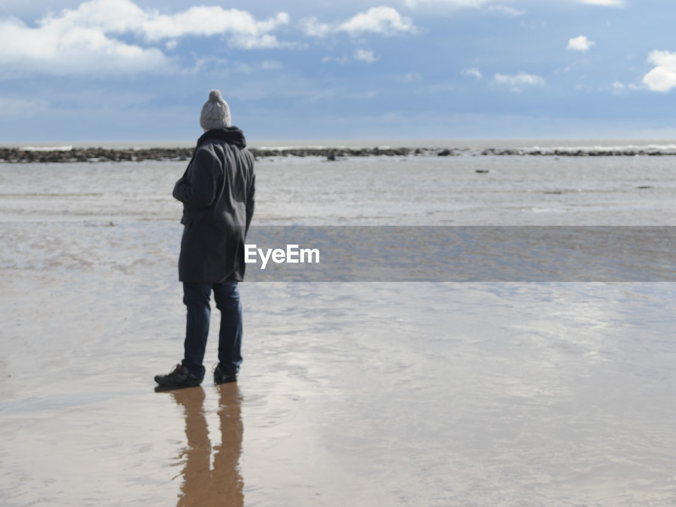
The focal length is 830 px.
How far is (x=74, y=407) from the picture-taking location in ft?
16.6

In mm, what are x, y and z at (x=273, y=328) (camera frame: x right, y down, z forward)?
(-565, 656, 7279)

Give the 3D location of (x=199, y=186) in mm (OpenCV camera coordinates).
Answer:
(-908, -440, 5448)

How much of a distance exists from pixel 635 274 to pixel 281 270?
4.38 metres

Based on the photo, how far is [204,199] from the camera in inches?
216

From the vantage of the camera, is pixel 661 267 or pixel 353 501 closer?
pixel 353 501

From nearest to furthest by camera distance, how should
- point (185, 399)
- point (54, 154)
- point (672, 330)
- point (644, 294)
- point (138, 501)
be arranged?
point (138, 501)
point (185, 399)
point (672, 330)
point (644, 294)
point (54, 154)

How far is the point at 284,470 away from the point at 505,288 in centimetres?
543

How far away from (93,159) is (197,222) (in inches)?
2487

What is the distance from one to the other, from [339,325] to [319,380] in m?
1.70

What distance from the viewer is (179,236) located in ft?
47.2

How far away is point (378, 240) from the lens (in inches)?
545

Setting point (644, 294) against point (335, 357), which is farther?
point (644, 294)

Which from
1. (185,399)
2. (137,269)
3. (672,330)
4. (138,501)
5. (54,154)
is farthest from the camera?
(54,154)

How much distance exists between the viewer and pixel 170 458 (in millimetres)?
4245

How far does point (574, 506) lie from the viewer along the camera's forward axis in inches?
143

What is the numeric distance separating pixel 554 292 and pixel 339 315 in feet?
8.29

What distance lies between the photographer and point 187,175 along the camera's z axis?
5.57 m

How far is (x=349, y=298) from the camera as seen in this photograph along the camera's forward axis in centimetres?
859

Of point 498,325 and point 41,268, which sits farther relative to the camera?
point 41,268

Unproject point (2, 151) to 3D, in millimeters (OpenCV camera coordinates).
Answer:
(-28447, -8680, 70530)

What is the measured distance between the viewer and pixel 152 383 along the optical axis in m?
5.64

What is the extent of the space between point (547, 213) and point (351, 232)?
6577mm
